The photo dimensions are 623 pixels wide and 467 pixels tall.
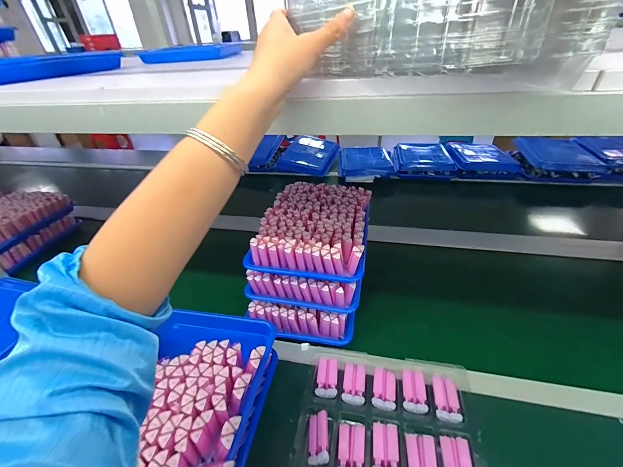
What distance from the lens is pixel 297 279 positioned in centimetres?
58.9

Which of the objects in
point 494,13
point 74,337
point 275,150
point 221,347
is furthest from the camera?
point 275,150

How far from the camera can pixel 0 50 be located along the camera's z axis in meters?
0.685

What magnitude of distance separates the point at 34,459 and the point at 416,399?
513mm

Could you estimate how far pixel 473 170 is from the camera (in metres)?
1.206

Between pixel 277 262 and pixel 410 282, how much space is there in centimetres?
49.0

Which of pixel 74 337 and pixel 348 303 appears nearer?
pixel 74 337

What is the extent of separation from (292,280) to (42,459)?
45.1cm

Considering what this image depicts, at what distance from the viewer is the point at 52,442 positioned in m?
0.157

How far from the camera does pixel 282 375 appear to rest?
0.612 metres

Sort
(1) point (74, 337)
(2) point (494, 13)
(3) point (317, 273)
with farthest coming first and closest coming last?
(3) point (317, 273), (2) point (494, 13), (1) point (74, 337)

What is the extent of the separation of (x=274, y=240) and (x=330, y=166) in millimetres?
877

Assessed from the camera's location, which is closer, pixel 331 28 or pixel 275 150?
pixel 331 28

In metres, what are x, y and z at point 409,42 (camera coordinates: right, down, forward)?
(0.095, -0.184, 0.275)

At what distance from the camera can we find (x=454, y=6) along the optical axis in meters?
0.247

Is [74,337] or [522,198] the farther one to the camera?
[522,198]

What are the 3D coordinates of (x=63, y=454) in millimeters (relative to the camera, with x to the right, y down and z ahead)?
(-135, 120, 156)

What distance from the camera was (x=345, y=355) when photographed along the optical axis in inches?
22.81

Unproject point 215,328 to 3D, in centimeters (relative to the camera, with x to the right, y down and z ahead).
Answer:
(-18.9, 18.7, 56.4)

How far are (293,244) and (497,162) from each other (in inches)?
41.19

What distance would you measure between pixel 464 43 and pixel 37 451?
417mm

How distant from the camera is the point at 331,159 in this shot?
1.417 metres

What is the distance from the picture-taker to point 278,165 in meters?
1.447
